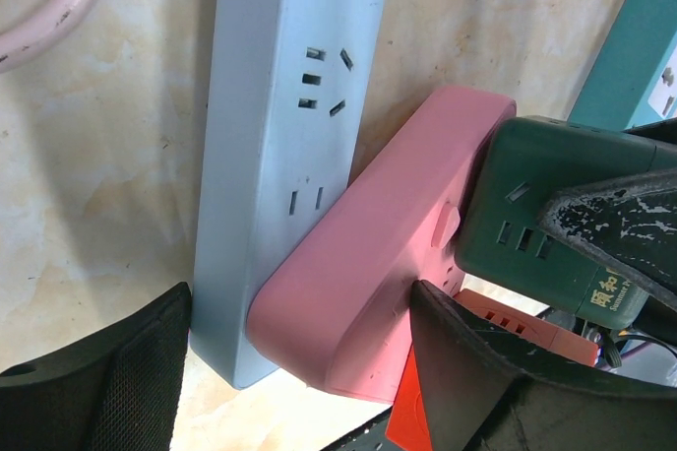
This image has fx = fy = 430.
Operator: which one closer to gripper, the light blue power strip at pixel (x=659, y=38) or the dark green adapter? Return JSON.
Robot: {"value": "dark green adapter"}
